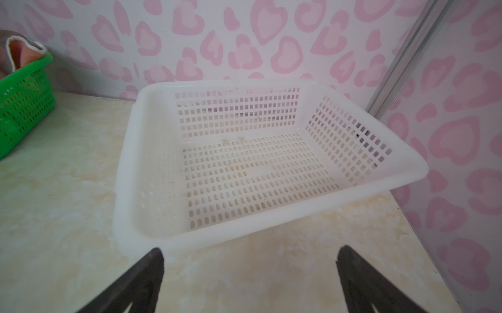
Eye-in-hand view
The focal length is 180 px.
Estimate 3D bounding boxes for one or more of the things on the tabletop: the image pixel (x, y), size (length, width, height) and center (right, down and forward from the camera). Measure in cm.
1. white plastic basket: [201, 164], [34.4, 25.9, 10.7], [1.9, -0.7, 28.0] cm

